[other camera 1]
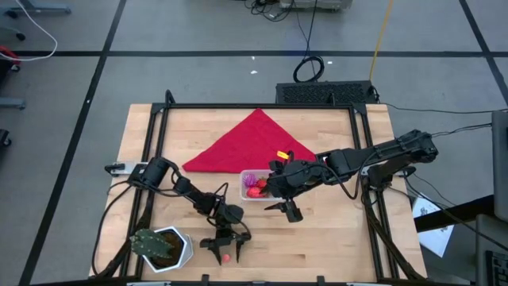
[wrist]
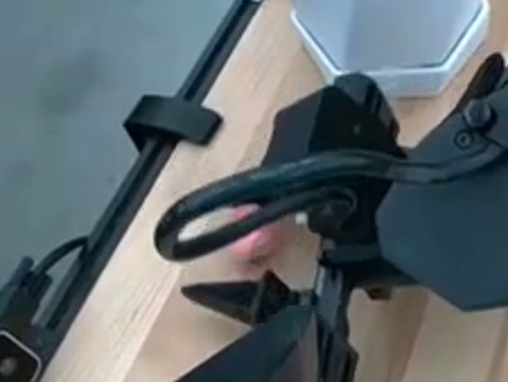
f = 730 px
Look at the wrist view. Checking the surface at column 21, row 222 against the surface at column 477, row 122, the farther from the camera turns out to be the surface at column 21, row 222.
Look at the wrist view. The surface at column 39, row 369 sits 40.5cm from the camera.
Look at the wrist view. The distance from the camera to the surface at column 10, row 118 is 168.3cm.
